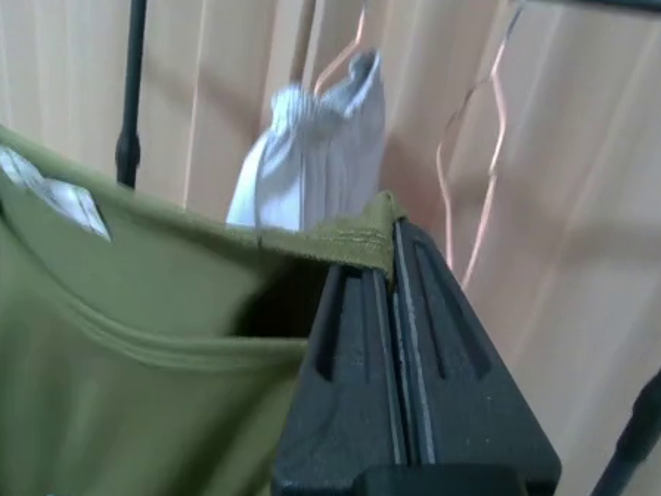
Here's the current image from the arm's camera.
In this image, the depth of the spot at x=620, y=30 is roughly 52 centimetres.
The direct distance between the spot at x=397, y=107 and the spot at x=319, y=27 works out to 15 centimetres.
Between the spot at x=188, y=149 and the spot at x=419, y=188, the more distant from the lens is the spot at x=188, y=149.
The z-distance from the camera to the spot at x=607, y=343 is 64 centimetres.
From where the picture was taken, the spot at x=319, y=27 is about 65 centimetres away.
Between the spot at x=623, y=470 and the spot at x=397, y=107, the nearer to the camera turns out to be the spot at x=623, y=470.
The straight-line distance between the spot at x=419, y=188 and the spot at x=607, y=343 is 34 centimetres.
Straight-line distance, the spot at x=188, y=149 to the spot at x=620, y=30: 64 centimetres.
